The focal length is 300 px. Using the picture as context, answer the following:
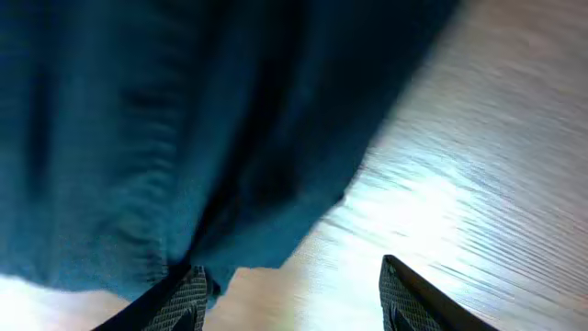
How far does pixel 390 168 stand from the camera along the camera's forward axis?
0.110 meters

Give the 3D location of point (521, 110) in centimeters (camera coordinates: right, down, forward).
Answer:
(6.9, -1.7, 9.1)

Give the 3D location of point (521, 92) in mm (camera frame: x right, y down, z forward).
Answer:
(67, -22, 87)

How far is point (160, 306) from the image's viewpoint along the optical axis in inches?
2.54

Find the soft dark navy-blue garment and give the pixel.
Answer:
(138, 119)

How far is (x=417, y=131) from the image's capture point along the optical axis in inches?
3.89

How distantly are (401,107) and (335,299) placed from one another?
0.412 feet

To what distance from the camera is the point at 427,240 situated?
0.434 feet

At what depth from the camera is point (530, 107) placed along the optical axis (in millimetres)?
90

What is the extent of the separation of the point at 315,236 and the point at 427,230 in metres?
0.049

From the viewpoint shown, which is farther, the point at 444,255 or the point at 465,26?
the point at 444,255

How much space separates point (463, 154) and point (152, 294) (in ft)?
0.338

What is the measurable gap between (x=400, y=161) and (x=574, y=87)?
5.2 cm

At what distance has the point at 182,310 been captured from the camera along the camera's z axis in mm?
76

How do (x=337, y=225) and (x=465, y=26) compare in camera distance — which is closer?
(x=465, y=26)

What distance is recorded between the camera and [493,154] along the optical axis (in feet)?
0.333

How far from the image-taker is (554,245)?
0.126 meters

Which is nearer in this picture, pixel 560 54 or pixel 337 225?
pixel 560 54
